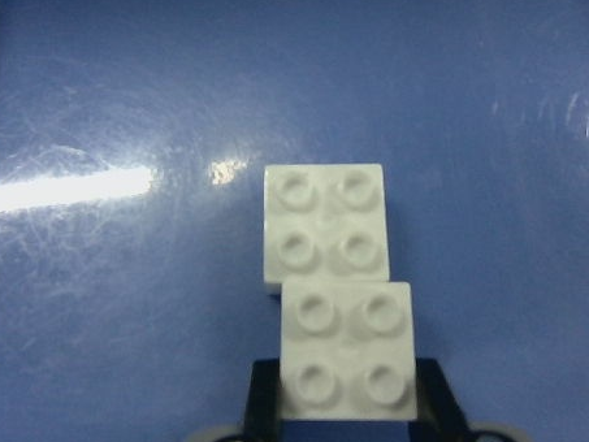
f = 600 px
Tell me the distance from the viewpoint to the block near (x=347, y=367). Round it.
About 14 centimeters.
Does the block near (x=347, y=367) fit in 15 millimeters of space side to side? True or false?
False.
